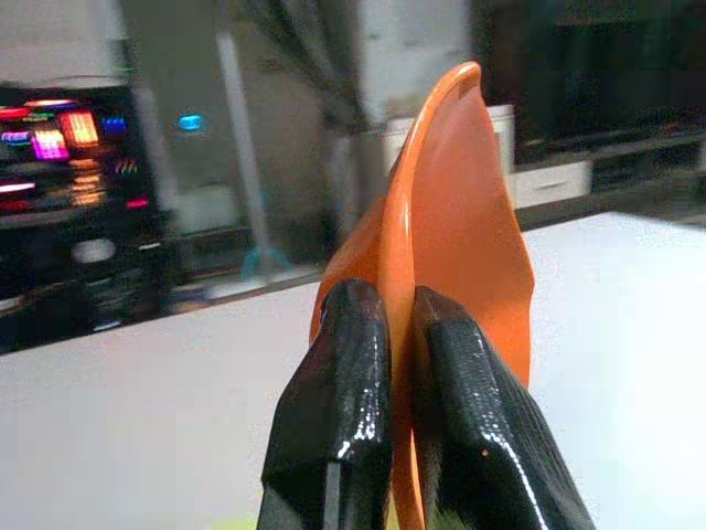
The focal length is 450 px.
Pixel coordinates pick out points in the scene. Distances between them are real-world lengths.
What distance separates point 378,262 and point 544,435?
44mm

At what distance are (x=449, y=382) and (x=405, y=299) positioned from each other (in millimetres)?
26

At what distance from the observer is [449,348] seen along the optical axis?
0.069 meters

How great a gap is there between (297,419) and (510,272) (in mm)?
175

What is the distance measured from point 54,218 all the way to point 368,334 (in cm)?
104.2

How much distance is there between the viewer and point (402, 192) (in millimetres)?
95

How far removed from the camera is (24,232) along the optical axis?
0.894 metres

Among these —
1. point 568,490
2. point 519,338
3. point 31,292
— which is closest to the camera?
point 568,490

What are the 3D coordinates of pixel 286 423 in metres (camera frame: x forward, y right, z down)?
(0.063, -0.010, 0.022)

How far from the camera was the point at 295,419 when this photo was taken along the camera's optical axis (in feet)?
0.203

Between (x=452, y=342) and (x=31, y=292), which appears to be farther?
(x=31, y=292)

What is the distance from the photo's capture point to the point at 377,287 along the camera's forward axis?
0.089 metres

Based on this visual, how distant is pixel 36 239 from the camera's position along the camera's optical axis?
89.7 cm

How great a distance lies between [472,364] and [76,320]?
3.294ft

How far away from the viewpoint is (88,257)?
90.7cm

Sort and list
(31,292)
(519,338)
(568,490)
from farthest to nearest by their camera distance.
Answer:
1. (31,292)
2. (519,338)
3. (568,490)

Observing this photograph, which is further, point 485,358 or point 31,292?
point 31,292

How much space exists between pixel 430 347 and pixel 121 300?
3.250ft

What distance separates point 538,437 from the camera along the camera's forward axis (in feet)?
0.197

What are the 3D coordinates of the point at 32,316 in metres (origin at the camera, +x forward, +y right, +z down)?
(0.825, -0.594, 0.095)

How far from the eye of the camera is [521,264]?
0.217 meters

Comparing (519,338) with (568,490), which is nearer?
(568,490)

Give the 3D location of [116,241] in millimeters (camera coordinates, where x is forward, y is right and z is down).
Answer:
(933, -497, -49)
